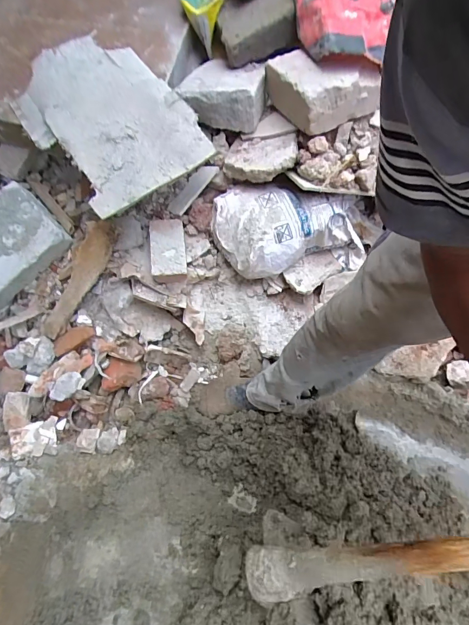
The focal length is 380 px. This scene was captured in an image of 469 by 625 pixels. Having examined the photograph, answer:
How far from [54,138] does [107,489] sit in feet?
2.570

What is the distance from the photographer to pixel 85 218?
3.274 feet

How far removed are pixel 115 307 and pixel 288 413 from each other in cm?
49.7

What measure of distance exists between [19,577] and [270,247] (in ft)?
2.780

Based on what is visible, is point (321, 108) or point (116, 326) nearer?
point (321, 108)

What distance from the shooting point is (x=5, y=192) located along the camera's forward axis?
36.55 inches

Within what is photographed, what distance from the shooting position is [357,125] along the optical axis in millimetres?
905

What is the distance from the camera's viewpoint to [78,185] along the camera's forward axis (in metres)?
1.003

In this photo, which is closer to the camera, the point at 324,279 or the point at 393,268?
the point at 393,268

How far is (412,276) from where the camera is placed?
52.6cm

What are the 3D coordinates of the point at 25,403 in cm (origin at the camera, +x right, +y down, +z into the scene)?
(-49.0, 21.3, 90.9)

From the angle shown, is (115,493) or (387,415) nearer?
(115,493)

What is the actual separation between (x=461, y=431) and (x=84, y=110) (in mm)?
1166

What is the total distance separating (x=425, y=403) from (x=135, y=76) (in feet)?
3.508

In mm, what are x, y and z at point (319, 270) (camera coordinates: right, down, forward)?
(231, -114, 1039)

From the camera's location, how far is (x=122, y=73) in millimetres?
887

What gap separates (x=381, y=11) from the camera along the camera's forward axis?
0.806 meters

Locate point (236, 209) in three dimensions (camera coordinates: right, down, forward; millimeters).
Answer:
(5, -253, 943)

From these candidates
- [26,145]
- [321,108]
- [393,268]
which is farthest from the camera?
[26,145]

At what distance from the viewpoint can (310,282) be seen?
3.311ft

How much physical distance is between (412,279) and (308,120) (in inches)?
20.27

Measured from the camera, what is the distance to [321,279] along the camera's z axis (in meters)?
1.035

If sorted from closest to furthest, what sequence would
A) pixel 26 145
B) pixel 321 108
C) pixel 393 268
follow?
1. pixel 393 268
2. pixel 321 108
3. pixel 26 145
